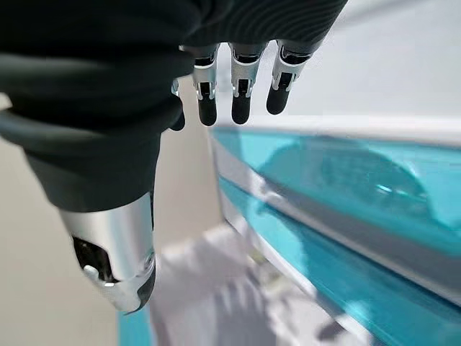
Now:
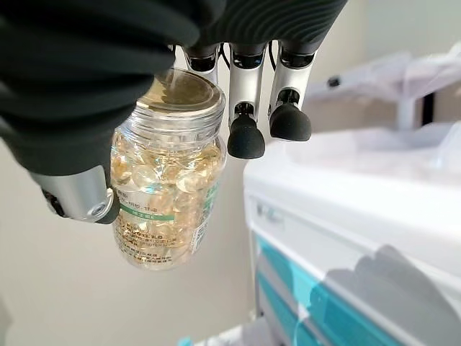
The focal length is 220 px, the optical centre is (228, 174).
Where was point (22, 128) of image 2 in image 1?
on the gripper
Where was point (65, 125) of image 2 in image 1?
on the gripper
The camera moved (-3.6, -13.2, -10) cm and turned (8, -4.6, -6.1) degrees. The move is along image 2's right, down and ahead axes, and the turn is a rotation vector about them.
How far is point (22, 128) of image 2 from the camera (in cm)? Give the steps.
Match in image 1: it moves with the camera, so can't triangulate
Depth by eye ≈ 4.5 cm
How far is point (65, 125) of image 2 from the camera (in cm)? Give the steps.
Match in image 1: it moves with the camera, so can't triangulate
Depth by eye ≈ 4.8 cm
